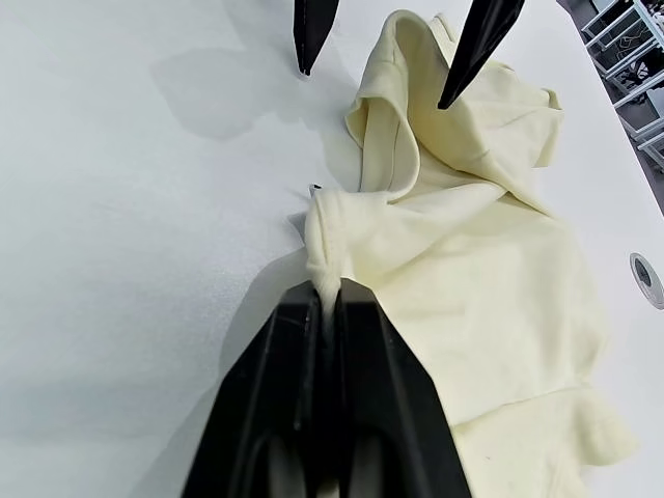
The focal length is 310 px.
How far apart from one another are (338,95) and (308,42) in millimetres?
32

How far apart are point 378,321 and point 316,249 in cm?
3.5

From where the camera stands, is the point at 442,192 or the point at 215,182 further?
the point at 442,192

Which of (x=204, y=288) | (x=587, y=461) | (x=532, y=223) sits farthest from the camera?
(x=532, y=223)

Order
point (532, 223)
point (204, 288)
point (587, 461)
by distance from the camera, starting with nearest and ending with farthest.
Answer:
point (204, 288) → point (587, 461) → point (532, 223)

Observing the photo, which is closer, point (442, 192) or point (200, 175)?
point (200, 175)

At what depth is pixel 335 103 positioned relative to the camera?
0.596 feet

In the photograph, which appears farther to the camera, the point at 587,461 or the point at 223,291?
the point at 587,461

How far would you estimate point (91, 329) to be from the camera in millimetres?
87

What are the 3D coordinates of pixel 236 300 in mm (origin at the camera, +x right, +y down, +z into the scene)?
(-32, 11, 106)

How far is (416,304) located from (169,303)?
86 millimetres

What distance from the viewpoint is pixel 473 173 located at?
186 millimetres

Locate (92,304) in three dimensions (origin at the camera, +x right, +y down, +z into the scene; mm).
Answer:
(-67, 11, 89)

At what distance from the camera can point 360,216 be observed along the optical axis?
113mm

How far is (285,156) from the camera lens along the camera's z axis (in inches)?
5.82

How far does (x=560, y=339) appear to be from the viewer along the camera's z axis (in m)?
0.158

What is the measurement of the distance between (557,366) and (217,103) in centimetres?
20.0

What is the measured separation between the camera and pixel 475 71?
144mm

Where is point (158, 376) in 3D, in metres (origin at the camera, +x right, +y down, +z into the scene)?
(-0.049, 0.031, 0.089)

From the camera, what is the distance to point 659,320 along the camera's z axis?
0.288 m

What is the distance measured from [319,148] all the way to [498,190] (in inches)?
4.37

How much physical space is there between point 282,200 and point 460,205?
91 mm

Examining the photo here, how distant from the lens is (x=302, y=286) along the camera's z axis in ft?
0.286
